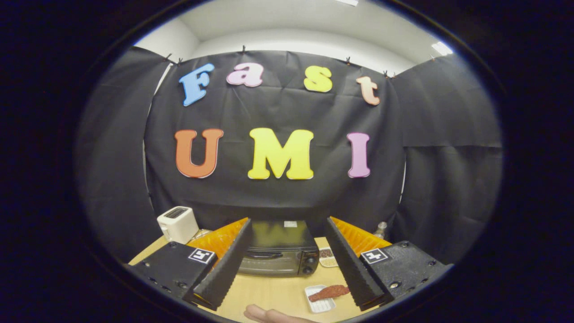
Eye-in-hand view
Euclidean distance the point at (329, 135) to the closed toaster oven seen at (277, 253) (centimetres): 70.9
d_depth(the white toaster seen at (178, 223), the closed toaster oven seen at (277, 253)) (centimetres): 12.6
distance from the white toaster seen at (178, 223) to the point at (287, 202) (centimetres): 57.3
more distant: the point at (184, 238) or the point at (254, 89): point at (254, 89)
